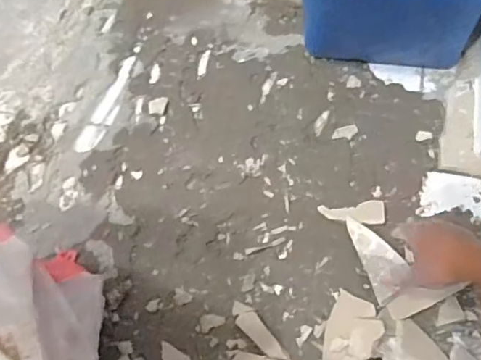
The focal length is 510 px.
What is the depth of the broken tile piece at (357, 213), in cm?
76.5
